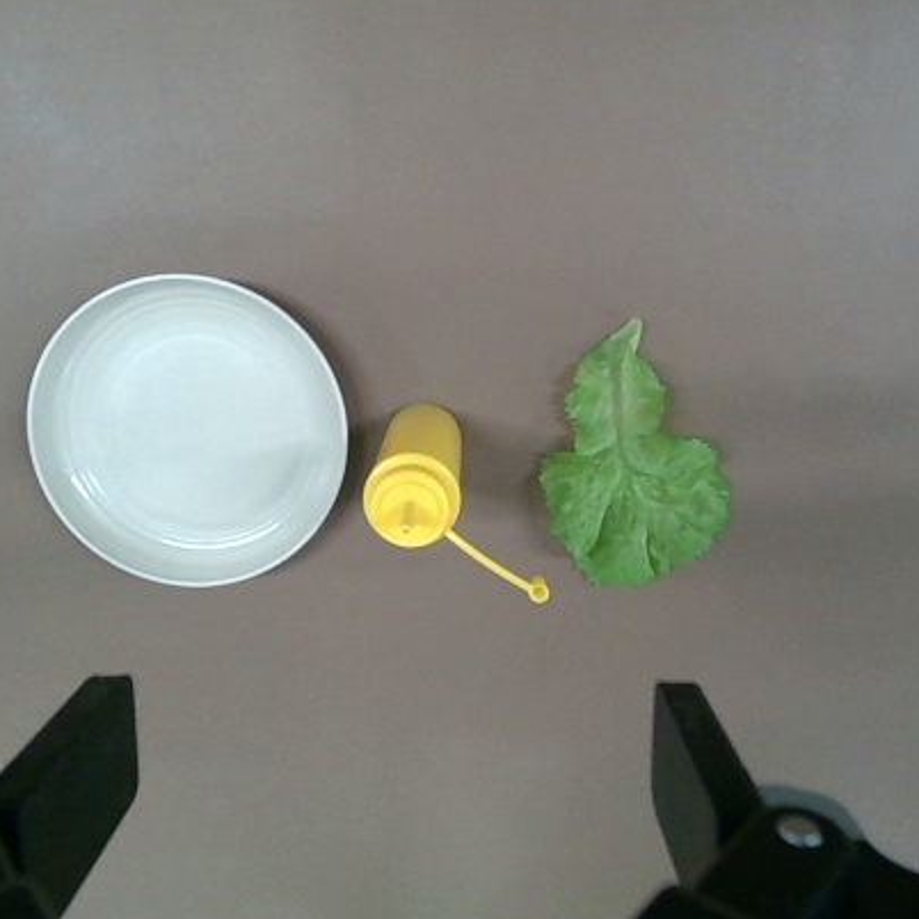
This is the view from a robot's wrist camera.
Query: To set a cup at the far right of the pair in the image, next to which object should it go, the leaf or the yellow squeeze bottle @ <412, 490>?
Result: The leaf.
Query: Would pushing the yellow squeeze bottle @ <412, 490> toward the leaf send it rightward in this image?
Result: Yes.
